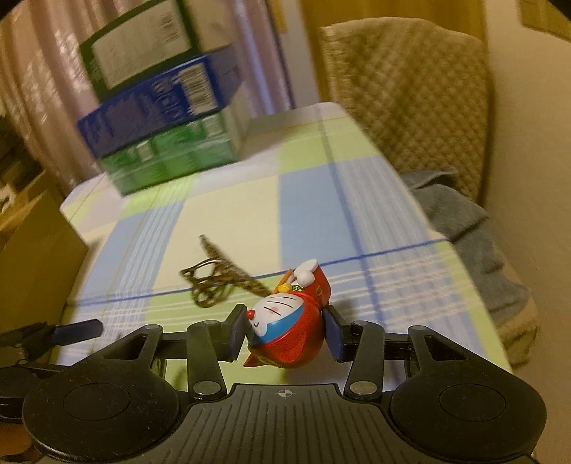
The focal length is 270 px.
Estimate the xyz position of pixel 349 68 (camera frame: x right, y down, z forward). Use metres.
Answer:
(0.129, -0.359, 0.441)

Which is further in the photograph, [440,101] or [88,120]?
[440,101]

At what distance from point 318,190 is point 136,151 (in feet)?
1.065

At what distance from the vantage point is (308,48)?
0.476m

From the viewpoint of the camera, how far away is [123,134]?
0.365 metres

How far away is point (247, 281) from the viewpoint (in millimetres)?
244

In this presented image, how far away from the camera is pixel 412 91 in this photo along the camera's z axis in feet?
1.535

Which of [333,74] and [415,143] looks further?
[415,143]

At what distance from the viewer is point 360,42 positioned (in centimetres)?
40.5

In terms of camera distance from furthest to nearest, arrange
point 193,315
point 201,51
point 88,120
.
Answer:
point 88,120 → point 201,51 → point 193,315

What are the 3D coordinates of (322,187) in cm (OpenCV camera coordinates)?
(4.6, -7.3, 32.4)

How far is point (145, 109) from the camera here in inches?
13.41

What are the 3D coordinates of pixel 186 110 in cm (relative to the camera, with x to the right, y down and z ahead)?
(-15.3, -20.9, 35.2)

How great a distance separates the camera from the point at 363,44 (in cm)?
40.9

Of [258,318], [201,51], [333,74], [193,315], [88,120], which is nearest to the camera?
[258,318]

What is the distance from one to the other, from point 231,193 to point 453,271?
0.959 ft

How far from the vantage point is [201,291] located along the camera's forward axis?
0.812 ft

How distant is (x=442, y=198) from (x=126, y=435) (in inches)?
23.48

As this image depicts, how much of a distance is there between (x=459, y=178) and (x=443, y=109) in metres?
0.200

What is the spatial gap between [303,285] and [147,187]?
43.8 cm

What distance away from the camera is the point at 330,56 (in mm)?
438

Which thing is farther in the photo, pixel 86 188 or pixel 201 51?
pixel 86 188

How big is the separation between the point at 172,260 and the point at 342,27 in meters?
0.524
